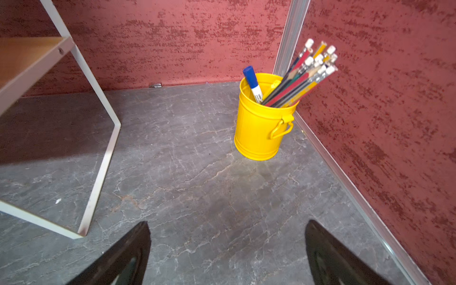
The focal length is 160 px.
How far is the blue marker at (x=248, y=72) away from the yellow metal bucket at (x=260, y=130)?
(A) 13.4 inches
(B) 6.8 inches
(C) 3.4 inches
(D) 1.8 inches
C
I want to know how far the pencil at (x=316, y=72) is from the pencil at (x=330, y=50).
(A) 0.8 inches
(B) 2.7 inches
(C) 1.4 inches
C
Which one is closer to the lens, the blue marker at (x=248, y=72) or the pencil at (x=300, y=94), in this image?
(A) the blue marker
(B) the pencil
B
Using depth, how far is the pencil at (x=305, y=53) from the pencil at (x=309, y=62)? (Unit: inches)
0.5 inches
